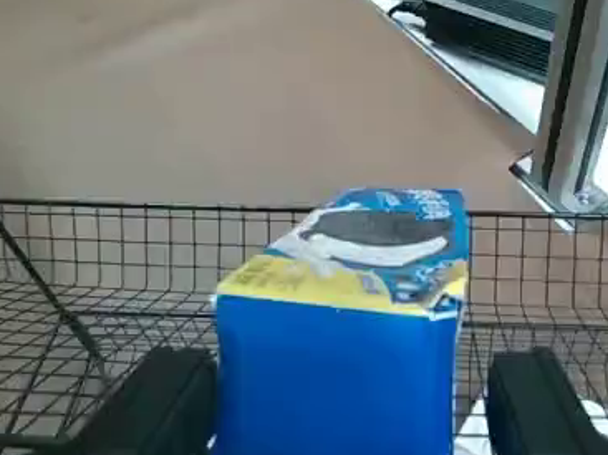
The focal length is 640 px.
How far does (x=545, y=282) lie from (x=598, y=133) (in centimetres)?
12.2

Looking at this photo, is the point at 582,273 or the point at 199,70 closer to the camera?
the point at 582,273

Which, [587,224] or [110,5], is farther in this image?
[110,5]

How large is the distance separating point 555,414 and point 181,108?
1.935ft

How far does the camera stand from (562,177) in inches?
19.35

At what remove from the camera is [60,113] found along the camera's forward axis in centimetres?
67.5

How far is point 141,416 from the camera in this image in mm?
120

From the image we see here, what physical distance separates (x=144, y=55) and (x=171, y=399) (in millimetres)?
655

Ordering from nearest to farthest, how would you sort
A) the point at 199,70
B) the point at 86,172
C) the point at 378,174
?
the point at 378,174 < the point at 86,172 < the point at 199,70

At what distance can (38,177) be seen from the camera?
2.026 feet

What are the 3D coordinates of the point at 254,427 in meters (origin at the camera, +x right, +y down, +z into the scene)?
(-0.010, 0.043, 0.147)

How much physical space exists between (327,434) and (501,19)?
563 mm

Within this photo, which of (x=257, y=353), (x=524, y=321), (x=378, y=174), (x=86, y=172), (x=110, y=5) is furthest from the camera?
(x=110, y=5)

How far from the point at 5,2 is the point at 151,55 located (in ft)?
0.807

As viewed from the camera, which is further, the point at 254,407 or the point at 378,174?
the point at 378,174

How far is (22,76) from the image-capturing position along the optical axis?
722 mm

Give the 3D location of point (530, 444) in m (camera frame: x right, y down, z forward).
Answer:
(0.037, 0.036, 0.105)

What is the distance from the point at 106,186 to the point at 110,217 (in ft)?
0.132

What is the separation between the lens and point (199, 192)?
579 millimetres

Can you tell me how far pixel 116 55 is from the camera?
72.9 cm

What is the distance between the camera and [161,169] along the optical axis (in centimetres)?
60.4

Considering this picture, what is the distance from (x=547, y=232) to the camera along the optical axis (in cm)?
49.7

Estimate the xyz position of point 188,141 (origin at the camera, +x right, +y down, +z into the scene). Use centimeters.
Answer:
(-10.8, -8.3, 62.4)
